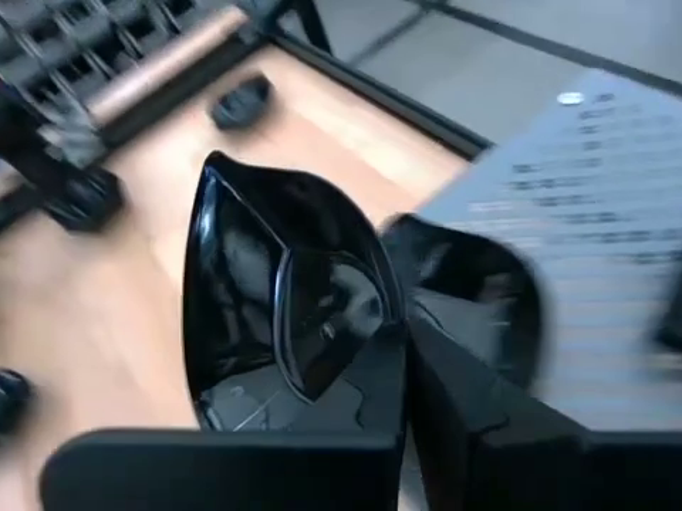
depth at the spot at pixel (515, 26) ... 1.878 meters.
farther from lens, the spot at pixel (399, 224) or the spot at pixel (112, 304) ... The spot at pixel (112, 304).
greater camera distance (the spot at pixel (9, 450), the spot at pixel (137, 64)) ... The spot at pixel (137, 64).
